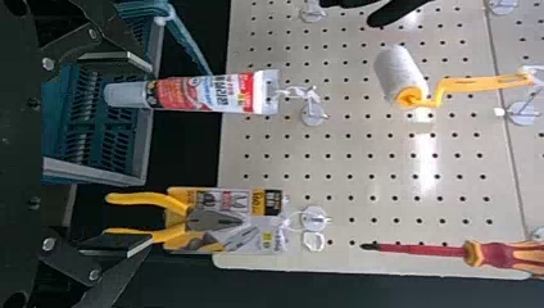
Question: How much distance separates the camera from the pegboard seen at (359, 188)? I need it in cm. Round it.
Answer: 38 cm.

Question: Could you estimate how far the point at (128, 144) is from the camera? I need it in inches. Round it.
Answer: 17 in.

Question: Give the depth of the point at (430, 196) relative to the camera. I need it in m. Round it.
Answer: 0.37 m.

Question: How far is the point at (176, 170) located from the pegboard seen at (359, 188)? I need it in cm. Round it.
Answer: 28 cm.

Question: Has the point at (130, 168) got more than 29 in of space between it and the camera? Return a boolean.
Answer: False

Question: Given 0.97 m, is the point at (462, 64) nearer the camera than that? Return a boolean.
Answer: True

